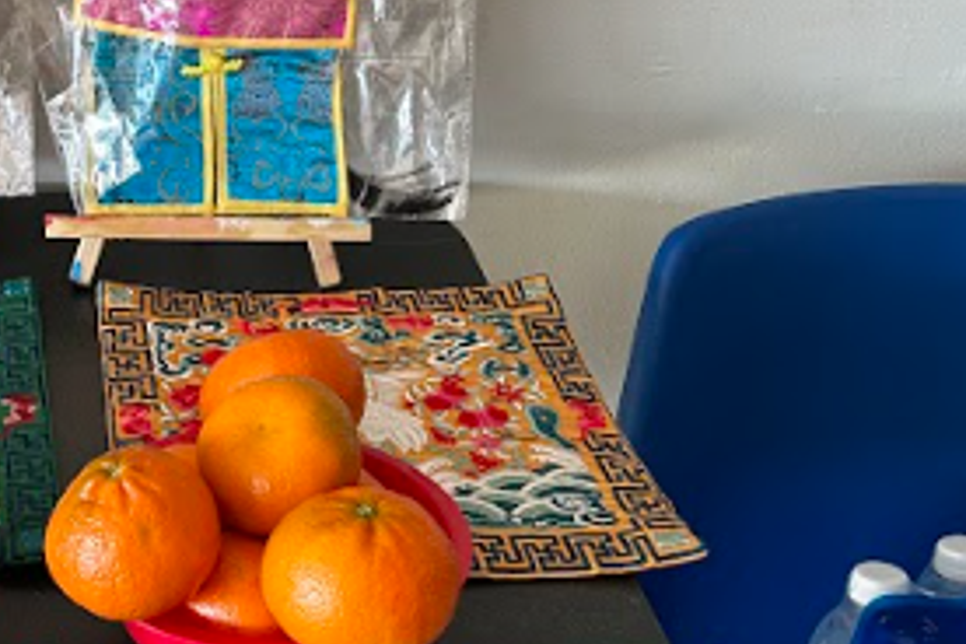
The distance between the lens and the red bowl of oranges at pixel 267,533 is 46.6 inches.
